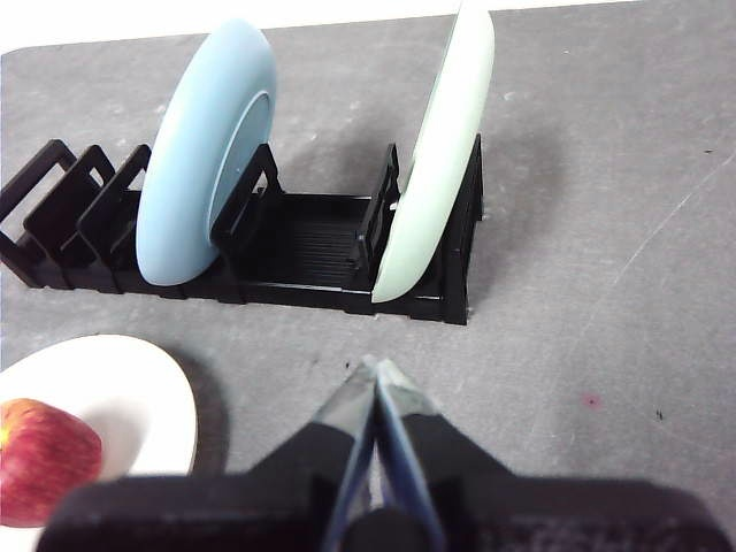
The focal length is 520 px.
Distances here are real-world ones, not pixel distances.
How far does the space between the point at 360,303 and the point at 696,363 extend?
0.220m

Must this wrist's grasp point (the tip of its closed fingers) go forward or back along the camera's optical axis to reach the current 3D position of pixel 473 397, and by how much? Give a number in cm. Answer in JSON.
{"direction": "forward", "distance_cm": 19.8}

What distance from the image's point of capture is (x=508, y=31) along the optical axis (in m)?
0.630

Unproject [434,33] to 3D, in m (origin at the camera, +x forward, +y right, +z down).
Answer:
(0.659, 0.072, -0.305)

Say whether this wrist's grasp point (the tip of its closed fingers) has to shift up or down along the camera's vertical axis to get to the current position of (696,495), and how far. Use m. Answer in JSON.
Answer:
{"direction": "down", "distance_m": 0.091}

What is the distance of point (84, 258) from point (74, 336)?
7.0cm

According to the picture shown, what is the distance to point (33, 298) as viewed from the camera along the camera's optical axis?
0.465 metres

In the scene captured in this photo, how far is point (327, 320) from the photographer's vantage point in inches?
15.48

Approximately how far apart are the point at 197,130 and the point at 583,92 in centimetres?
39.7

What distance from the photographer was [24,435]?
0.289m

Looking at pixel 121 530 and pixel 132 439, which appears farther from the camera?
pixel 132 439

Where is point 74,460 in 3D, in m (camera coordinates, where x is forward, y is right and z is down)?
(0.307, -0.178, 0.110)

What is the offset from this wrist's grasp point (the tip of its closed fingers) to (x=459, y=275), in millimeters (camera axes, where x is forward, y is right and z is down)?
(198, 53, -25)

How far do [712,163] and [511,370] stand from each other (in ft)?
0.849

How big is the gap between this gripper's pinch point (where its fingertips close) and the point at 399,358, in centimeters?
23.0

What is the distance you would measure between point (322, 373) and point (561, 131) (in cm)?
32.0

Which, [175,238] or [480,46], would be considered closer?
[480,46]

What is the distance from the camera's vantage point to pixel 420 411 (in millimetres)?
101

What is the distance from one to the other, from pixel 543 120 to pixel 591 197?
0.385 feet

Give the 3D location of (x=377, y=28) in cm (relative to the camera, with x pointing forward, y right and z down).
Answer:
(69.8, 0.1, -33.0)

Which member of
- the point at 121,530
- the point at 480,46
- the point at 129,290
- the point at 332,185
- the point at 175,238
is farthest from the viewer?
the point at 332,185

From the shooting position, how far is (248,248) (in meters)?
0.425

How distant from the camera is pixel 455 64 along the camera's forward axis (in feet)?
0.821

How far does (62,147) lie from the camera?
1.598 feet

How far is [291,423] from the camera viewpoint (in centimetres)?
34.3

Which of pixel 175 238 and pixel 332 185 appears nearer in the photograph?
pixel 175 238

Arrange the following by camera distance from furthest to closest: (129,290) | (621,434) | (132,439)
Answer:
(129,290) > (132,439) > (621,434)
